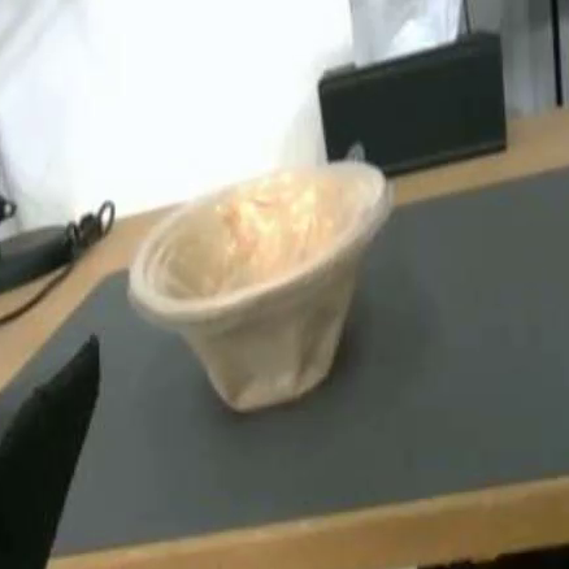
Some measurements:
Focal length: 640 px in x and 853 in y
Next: overall length of the tissue box at x=429, y=108. Round it. Tell me briefly. Answer: Around 7 inches, longest side.
How much distance separates the camera from the tissue box at x=429, y=108? Round it. Tell me briefly. Answer: 27 inches from the camera.
